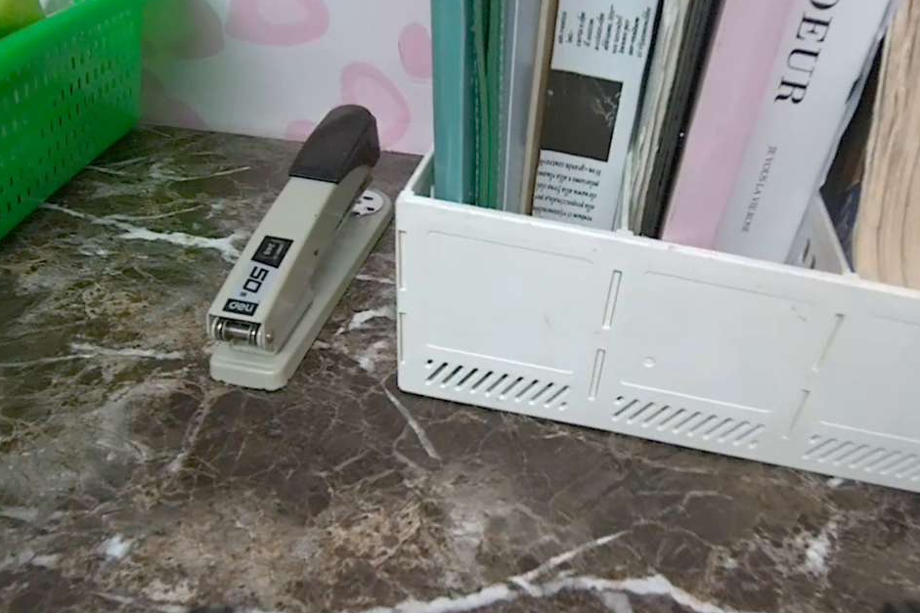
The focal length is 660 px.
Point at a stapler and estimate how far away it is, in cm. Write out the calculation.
Position in the image: (329, 216)
Endpoints: (232, 383), (376, 128)
Size in pixels = √((376 - 232)² + (383 - 128)²) = 293 px
Physical size ≈ 14.3 cm
Distance = focal length · physical size / size in pixels = 660 · 14.3 / 293 = 32.2 cm
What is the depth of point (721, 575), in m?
0.238
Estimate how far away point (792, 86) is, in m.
0.256
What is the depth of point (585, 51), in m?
0.266
